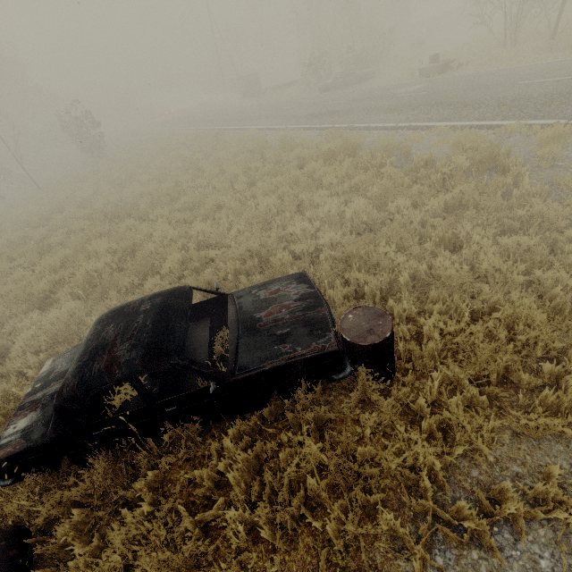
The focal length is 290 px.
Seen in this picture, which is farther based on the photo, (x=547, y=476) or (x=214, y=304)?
(x=214, y=304)

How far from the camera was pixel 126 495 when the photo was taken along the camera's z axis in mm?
3064

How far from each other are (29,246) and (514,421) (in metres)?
13.7

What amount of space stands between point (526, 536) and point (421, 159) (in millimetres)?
7283

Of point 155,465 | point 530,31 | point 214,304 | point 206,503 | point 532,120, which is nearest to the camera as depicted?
point 206,503

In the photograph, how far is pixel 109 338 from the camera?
329cm

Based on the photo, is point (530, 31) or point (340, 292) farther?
point (530, 31)

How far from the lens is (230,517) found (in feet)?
9.44

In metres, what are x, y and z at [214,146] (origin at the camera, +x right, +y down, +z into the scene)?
(-4.31, -8.38, 17.12)

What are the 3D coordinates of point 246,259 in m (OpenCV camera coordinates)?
(-0.82, -0.55, 5.92)

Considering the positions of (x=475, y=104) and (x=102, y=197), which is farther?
(x=102, y=197)

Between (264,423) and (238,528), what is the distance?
1.04 meters

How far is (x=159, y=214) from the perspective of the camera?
984 cm

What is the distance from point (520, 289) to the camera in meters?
3.82

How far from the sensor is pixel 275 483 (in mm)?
2707

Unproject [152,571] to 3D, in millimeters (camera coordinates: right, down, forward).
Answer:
(-1057, 2258, 2262)

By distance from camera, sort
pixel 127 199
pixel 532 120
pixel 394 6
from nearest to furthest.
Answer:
pixel 532 120 < pixel 127 199 < pixel 394 6

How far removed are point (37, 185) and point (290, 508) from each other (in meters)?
28.2

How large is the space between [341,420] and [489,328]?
208 cm

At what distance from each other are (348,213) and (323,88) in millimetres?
21622

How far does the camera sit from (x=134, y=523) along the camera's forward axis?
9.21 feet

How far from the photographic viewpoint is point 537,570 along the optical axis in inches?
83.2

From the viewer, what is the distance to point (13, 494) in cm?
335
